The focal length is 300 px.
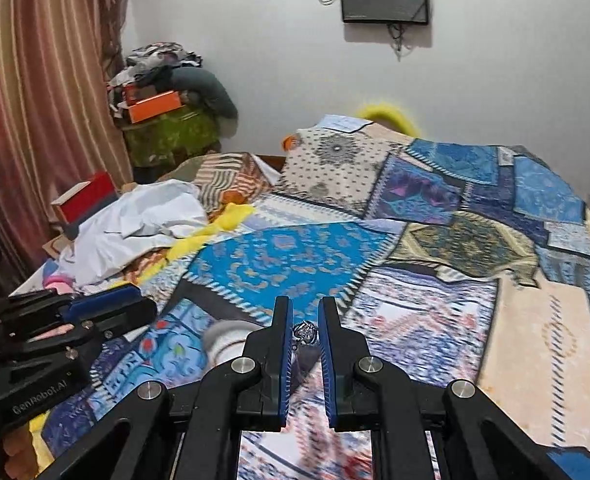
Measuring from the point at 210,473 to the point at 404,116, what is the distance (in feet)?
5.029

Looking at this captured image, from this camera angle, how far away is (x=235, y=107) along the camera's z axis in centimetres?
165.4

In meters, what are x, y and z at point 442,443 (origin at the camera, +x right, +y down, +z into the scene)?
(0.036, 0.051, 0.056)

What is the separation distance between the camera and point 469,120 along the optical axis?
1175 millimetres

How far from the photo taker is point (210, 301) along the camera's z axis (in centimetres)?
35.3

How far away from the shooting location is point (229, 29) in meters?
1.382

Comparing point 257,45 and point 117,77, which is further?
point 117,77

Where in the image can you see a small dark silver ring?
[304, 332]

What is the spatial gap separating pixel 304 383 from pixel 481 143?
1.436 m

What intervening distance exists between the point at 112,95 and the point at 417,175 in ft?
5.795

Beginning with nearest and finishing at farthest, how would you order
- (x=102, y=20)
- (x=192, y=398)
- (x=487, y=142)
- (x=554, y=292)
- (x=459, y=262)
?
1. (x=192, y=398)
2. (x=554, y=292)
3. (x=459, y=262)
4. (x=487, y=142)
5. (x=102, y=20)

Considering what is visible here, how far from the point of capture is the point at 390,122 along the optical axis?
136.3cm

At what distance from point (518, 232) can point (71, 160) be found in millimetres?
2045

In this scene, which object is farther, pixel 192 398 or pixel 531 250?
pixel 531 250

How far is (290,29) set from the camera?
1268 mm

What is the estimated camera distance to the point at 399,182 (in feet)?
2.085

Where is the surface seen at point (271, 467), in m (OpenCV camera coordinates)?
(-0.017, 0.164, 0.172)

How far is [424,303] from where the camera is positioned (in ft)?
1.041
